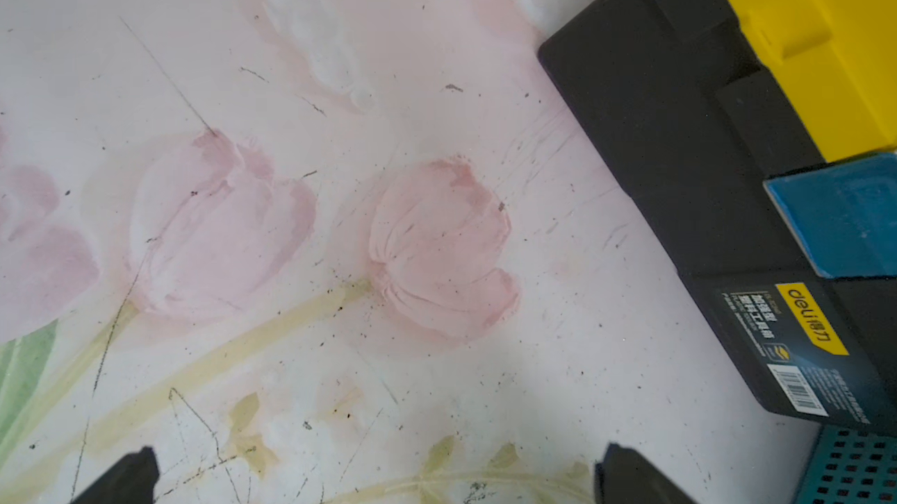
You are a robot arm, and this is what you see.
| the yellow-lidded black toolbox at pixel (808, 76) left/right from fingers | 0.204 m right |
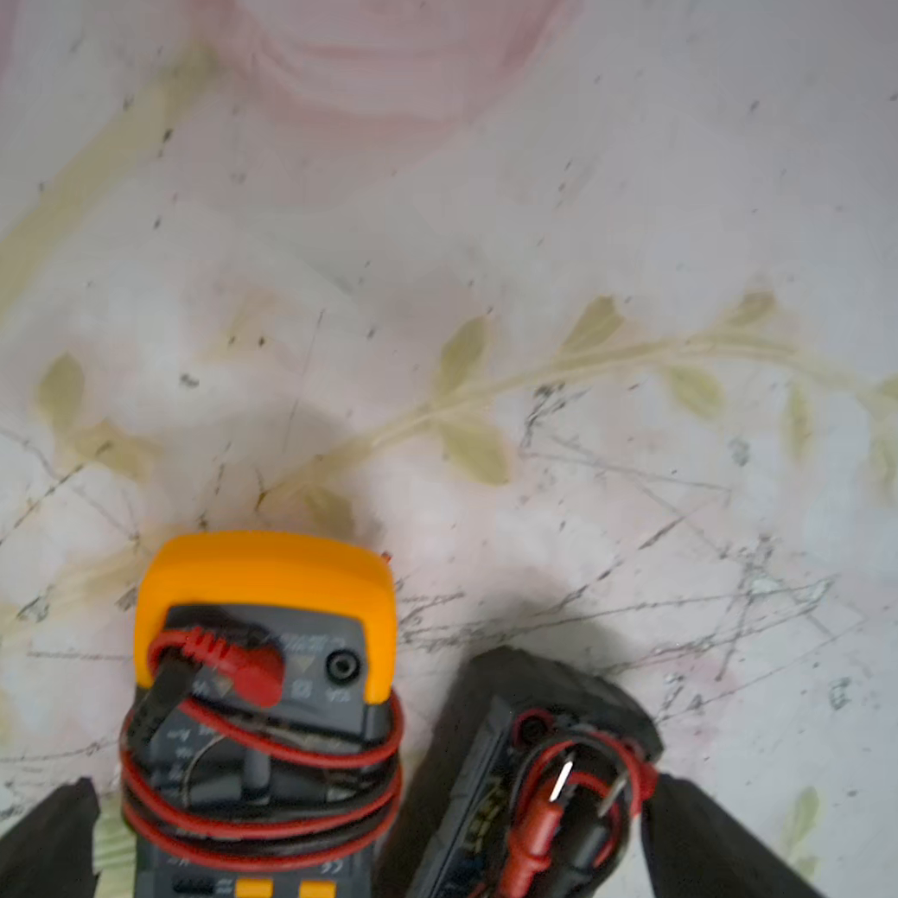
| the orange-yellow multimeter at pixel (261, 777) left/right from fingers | 0.028 m left |
